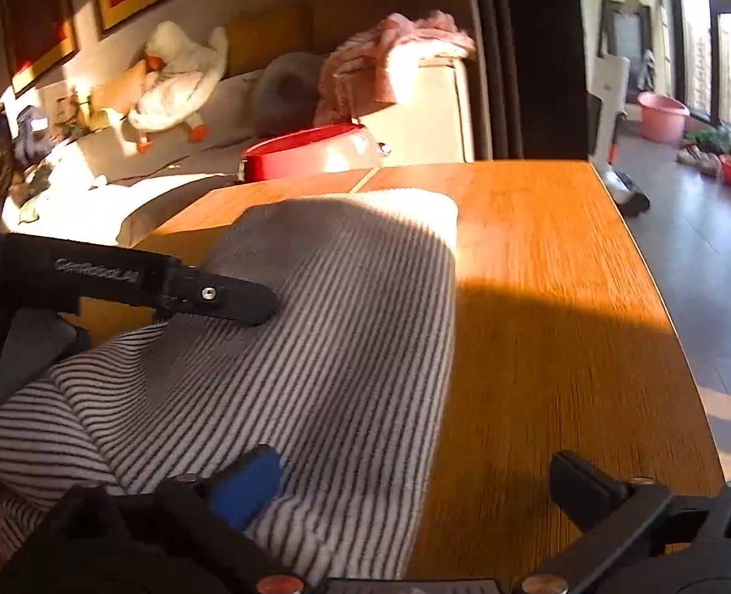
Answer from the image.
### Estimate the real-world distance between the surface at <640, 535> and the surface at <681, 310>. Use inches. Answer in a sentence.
The Euclidean distance from the surface at <640, 535> to the surface at <681, 310> measures 51 inches.

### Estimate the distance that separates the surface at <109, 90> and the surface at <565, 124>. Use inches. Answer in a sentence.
As the crow flies, the surface at <109, 90> to the surface at <565, 124> is 81 inches.

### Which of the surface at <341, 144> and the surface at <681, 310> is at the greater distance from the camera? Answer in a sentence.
Between the surface at <341, 144> and the surface at <681, 310>, the greater distance from the camera belongs to the surface at <681, 310>.

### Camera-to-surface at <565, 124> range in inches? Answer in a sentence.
The camera sees the surface at <565, 124> at a depth of 50 inches.

